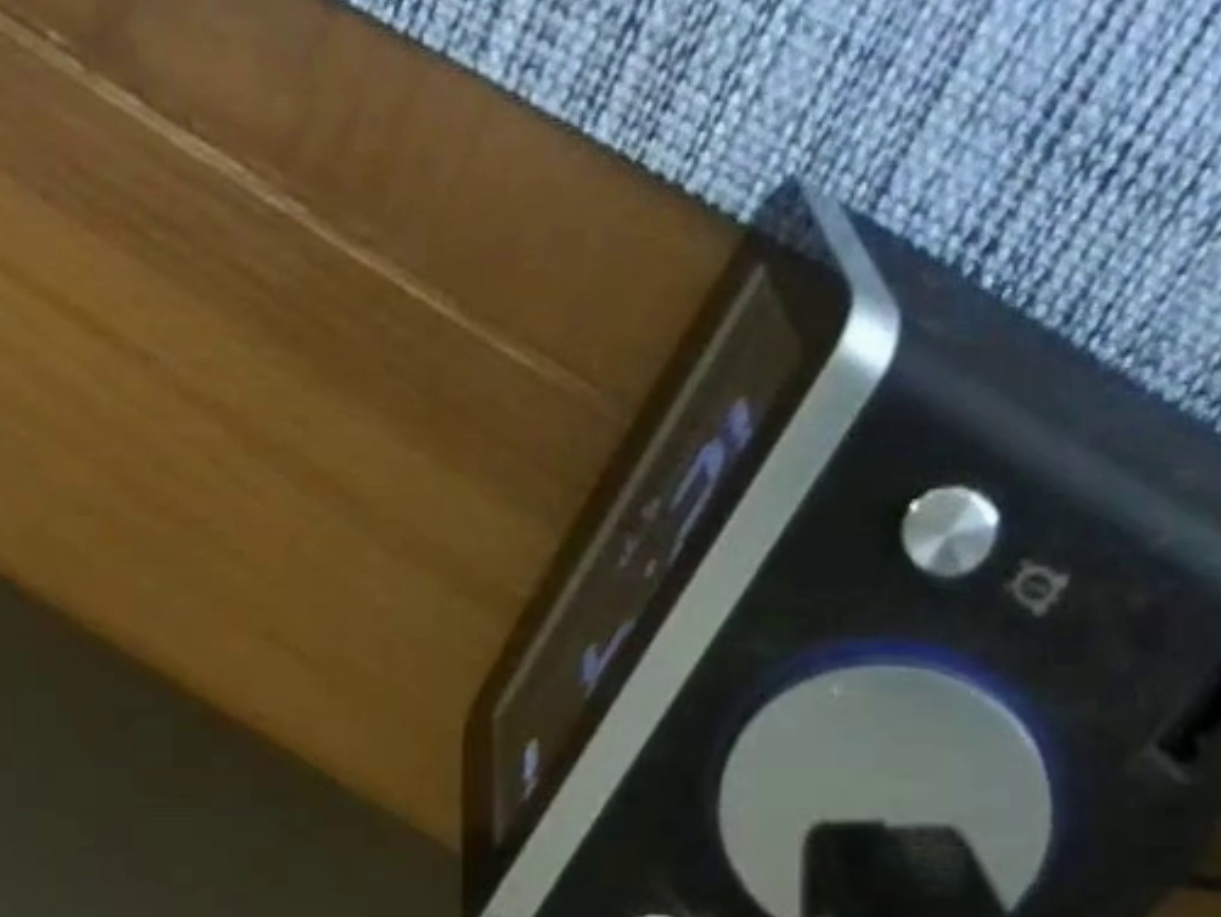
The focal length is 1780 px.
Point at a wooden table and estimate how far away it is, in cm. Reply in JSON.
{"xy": [25, 319], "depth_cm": 27.5}
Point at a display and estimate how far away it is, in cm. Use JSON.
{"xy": [643, 563], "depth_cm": 21.9}
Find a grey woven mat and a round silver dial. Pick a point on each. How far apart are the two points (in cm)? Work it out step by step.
Grey woven mat: at (1071, 54), depth ≈ 23.2 cm
Round silver dial: at (881, 747), depth ≈ 20.0 cm
Difference across the image ≈ 9.4 cm
Depth difference = 23.2 − 20.0 = 3.2 cm
Total distance = √(difference across the image² + depth difference²) = √(9.4² + 3.2²) = 9.9 cm
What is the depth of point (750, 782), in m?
0.20
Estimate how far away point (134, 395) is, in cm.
27.7
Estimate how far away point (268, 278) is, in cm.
26.5
